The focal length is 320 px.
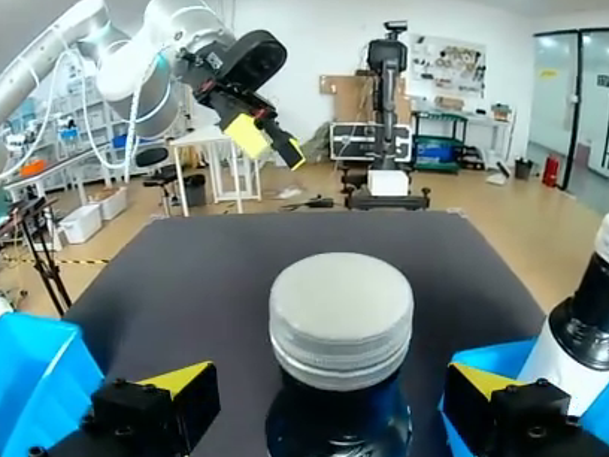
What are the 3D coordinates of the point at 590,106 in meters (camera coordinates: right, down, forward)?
(3.312, -1.614, 2.405)

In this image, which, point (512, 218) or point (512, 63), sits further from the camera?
point (512, 63)

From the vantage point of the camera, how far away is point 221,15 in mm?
3431

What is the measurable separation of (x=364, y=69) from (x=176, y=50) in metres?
3.87

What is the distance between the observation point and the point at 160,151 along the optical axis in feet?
8.25

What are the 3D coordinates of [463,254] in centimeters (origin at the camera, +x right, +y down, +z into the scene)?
(25.5, 3.9, 46.4)

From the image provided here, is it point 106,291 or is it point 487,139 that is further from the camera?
point 487,139

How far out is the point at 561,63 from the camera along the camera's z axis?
2728mm

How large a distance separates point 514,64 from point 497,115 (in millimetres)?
879

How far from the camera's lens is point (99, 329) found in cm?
33.8

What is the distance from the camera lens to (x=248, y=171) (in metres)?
2.92

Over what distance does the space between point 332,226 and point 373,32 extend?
3.91 metres

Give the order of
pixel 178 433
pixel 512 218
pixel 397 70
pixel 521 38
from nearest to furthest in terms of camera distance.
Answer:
pixel 178 433 < pixel 397 70 < pixel 512 218 < pixel 521 38

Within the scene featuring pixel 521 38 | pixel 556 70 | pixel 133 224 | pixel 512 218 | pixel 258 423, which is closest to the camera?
pixel 258 423

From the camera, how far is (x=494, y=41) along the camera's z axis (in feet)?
10.73

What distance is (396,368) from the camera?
7.7 centimetres

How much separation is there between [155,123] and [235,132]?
0.27 metres

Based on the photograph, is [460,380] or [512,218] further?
[512,218]

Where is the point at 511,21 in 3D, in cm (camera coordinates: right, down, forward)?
(277.2, -310.7, 307.3)

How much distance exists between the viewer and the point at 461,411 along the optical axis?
7.8 cm

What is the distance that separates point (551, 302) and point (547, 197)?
2.09 meters

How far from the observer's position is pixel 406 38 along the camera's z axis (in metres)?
3.45

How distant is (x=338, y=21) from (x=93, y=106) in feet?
11.93
